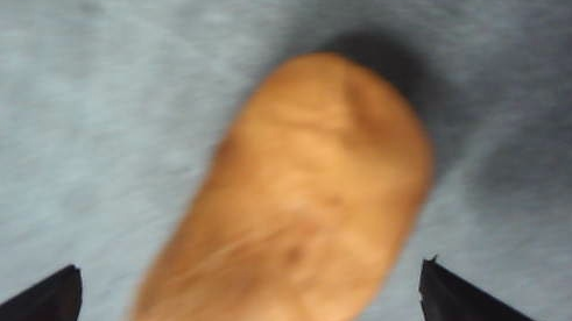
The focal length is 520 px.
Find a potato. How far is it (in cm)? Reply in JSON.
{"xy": [282, 227], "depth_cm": 11.7}
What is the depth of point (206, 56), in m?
0.156
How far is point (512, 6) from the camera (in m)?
0.137
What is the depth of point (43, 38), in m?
0.164
